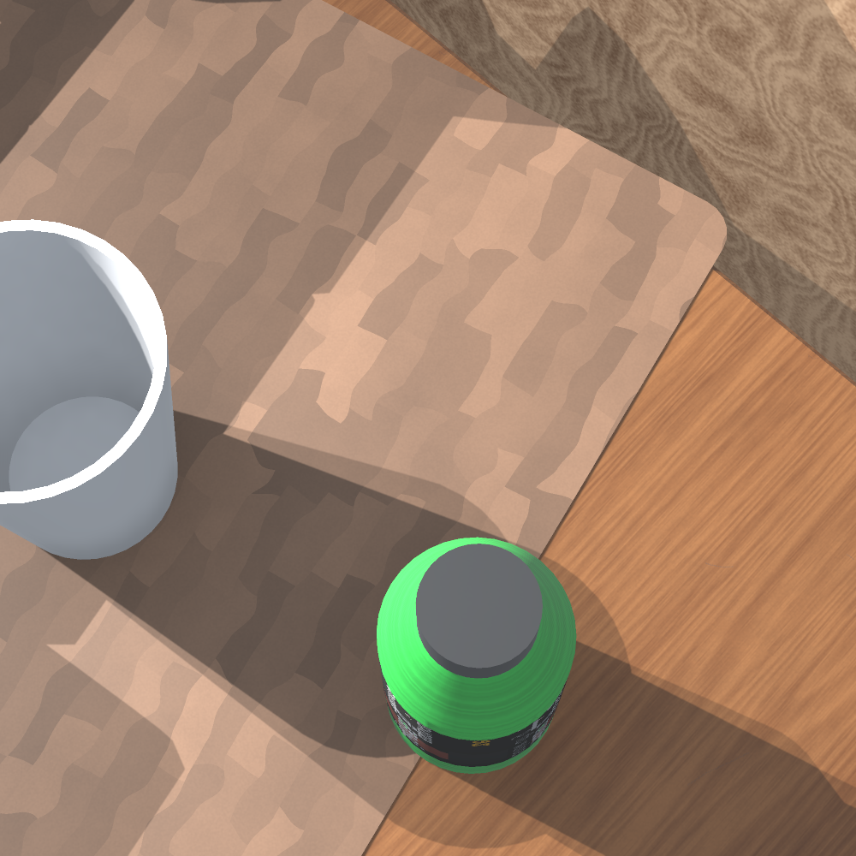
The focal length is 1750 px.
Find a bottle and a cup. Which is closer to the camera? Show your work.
Bottle: pixel (474, 653), depth ≈ 41.0 cm
Cup: pixel (80, 394), depth ≈ 53.7 cm
Comparison: 41.0 < 53.7
Closer to the camera: bottle
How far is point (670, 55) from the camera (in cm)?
101.7
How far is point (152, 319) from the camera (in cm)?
44.4
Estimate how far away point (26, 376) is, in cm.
51.6
